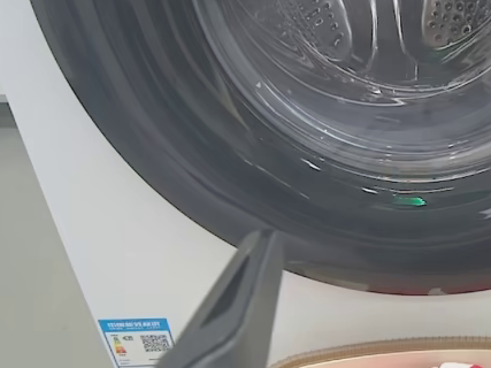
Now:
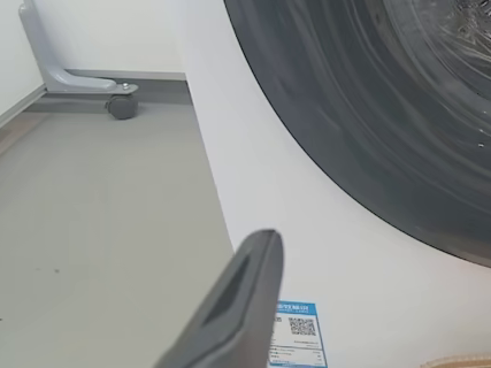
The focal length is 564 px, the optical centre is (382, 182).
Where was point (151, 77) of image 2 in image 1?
out of view
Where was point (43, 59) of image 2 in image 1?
out of view
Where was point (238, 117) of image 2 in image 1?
[68, 140]
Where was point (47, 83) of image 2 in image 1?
out of view
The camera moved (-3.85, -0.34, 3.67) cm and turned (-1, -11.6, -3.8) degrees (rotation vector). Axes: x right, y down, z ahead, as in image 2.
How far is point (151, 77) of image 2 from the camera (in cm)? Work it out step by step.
Match in image 1: out of view, so can't triangulate
Depth ≈ 111.8 cm
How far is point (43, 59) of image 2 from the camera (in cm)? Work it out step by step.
Match in image 1: out of view, so can't triangulate
Depth ≈ 110.3 cm
